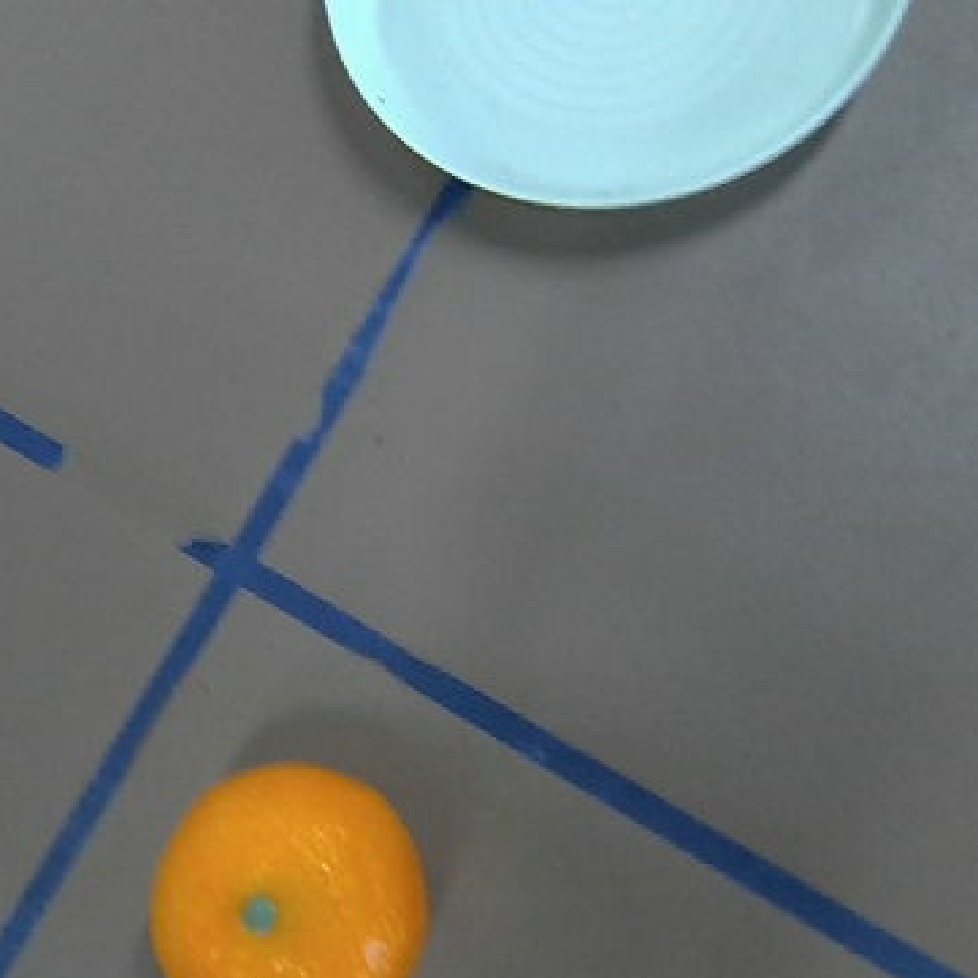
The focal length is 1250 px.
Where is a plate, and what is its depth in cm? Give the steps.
Location: (572, 60)
Endpoints: (342, 60), (876, 60)
Size in pixels = 876 - 342 = 534 px
Actual size ~ 16.4 cm
Depth = focal length * actual size / size in pixels = 1250 * 16.4 / 534 = 38.4 cm
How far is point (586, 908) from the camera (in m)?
0.361
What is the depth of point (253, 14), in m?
0.436
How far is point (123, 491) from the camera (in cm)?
41.3
